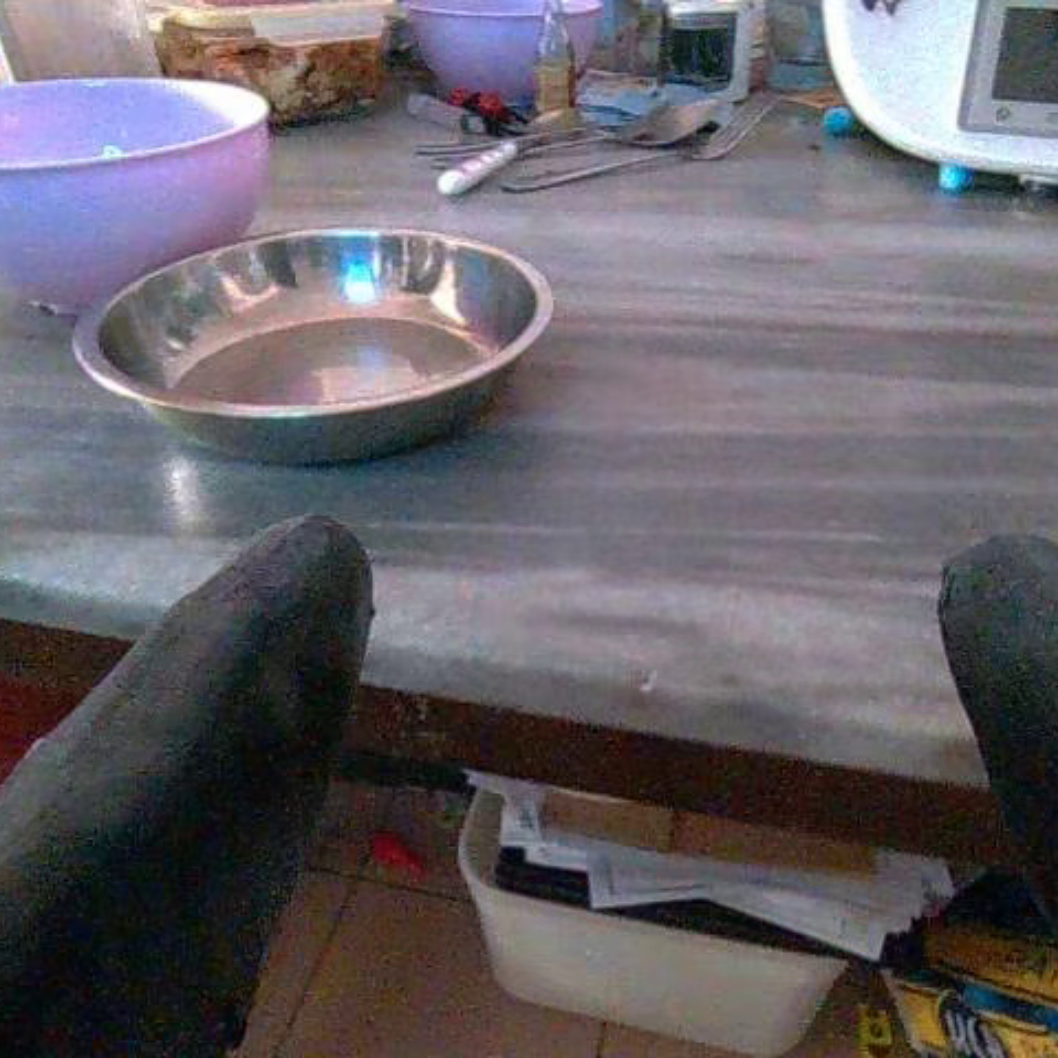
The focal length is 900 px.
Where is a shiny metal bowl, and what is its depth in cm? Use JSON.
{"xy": [300, 347], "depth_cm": 31.3}
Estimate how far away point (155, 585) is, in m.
0.228
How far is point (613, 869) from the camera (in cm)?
64.8
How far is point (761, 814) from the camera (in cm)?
19.6
